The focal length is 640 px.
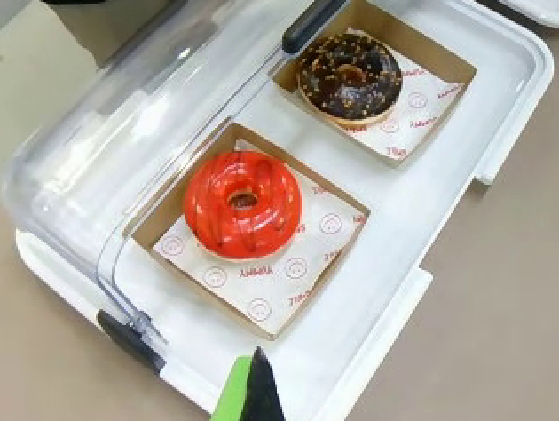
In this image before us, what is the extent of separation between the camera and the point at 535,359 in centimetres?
47.7

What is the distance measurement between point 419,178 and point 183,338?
0.235 metres

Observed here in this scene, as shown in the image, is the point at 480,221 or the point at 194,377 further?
the point at 480,221

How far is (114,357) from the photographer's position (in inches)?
19.18

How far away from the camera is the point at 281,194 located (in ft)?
1.643

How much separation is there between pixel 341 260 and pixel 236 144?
13.4 centimetres

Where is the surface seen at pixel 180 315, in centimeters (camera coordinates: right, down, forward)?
(-7.8, 8.1, 49.2)

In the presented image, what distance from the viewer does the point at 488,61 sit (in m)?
0.585

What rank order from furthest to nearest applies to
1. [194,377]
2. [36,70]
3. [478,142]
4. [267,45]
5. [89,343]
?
[36,70] > [478,142] > [89,343] > [194,377] > [267,45]

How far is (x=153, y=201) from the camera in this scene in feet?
1.638

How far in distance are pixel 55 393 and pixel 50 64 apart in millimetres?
1412

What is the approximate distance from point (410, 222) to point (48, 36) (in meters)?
1.530

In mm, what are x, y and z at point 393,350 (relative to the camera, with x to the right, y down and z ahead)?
(86, 109, 485)

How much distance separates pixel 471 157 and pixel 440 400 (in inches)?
8.35

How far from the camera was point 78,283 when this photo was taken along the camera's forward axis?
0.494 metres

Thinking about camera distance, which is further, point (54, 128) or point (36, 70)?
point (36, 70)

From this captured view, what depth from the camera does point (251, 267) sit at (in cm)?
50.8

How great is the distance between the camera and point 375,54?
1.858ft

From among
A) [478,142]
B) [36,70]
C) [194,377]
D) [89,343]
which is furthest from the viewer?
[36,70]

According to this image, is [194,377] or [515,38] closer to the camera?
[194,377]

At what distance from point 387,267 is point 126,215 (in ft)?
0.761

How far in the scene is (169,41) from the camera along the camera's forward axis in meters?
0.406

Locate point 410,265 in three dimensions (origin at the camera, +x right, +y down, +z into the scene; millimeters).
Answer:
(101, 43, 492)
